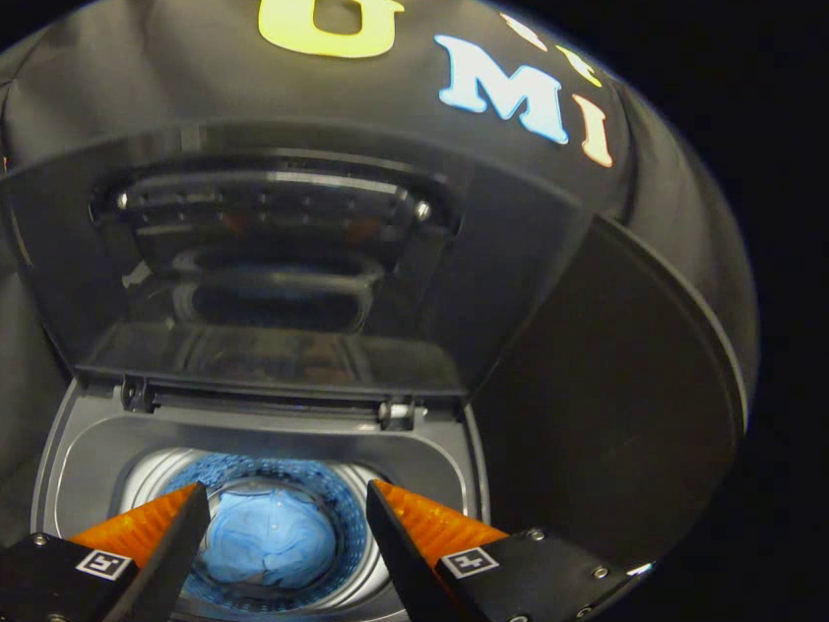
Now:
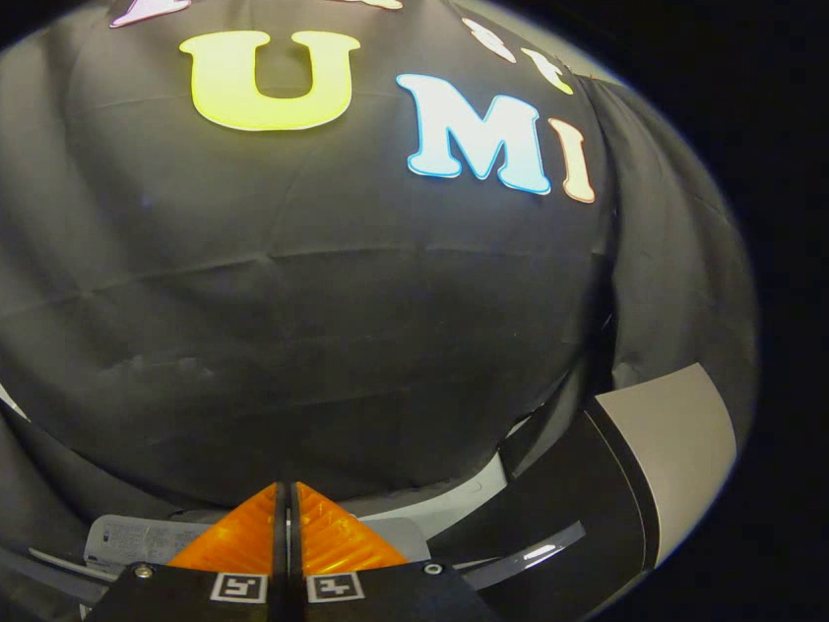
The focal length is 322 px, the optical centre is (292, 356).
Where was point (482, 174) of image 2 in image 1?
[505, 115]
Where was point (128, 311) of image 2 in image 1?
hidden
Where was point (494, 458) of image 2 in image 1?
hidden
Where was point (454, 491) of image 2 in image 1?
hidden
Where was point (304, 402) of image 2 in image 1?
hidden
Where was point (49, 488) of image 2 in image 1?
[53, 357]
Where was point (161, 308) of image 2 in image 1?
hidden
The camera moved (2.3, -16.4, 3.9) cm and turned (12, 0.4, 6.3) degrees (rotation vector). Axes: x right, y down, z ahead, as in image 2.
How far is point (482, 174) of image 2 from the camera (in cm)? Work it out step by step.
In image 1: (505, 115)
Lens distortion: too large to triangulate
Depth by eye ≈ 48.2 cm
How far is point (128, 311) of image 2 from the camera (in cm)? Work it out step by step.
In image 1: hidden, so can't triangulate
Depth by eye ≈ 50.9 cm
